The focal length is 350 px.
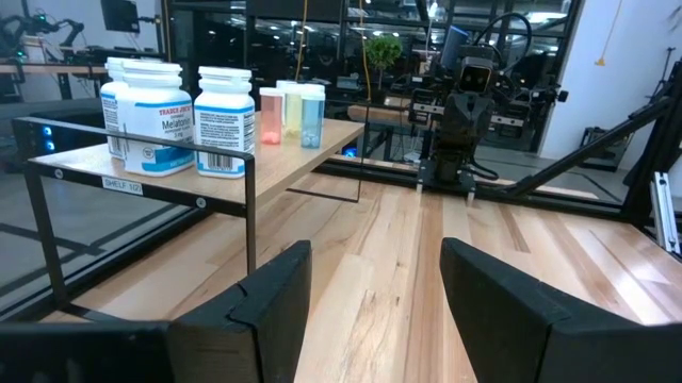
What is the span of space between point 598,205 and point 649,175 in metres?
0.108

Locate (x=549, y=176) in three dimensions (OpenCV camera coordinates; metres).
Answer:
(0.414, -0.038, 0.692)

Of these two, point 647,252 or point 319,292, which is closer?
point 319,292

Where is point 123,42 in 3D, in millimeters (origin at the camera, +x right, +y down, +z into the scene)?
(-2029, -1406, 3134)

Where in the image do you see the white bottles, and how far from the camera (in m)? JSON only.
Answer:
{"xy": [171, 115], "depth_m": 0.259}

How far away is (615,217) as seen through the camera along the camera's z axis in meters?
0.676

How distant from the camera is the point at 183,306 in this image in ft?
1.134

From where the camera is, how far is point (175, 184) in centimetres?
25.5

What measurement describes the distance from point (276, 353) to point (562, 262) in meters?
0.551

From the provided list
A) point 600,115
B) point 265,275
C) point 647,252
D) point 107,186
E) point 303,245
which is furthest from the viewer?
point 600,115

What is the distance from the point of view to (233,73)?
0.264 m

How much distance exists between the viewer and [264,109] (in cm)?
38.8

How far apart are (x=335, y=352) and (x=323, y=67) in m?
2.969

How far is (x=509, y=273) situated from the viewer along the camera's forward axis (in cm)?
7.8

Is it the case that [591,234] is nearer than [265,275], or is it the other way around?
[265,275]

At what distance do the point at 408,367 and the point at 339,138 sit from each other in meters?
0.292

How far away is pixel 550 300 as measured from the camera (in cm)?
6.5

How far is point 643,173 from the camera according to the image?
2.072 feet
